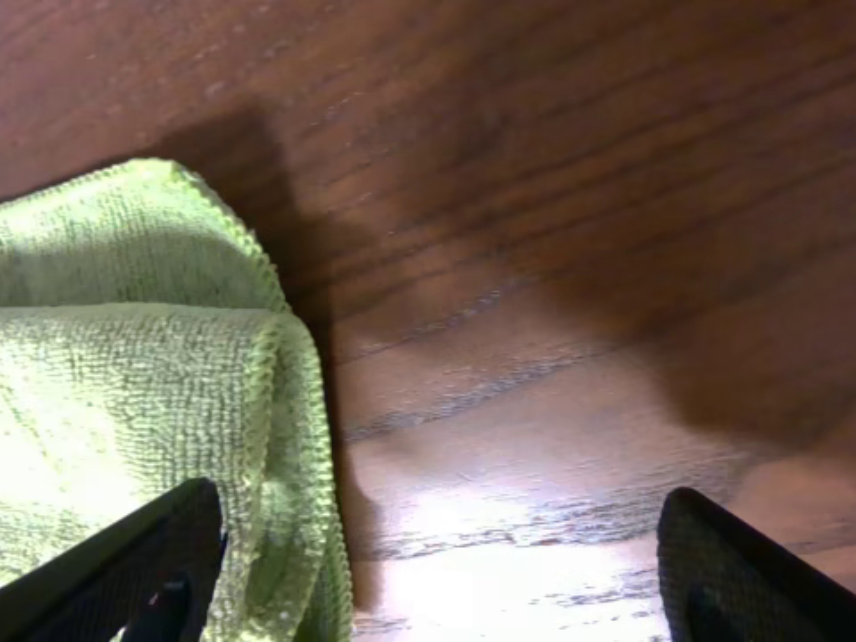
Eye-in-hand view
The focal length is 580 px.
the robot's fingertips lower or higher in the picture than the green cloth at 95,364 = lower
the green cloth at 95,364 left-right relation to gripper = left
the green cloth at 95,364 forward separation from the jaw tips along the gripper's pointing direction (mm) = 28
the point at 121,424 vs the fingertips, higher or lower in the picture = higher
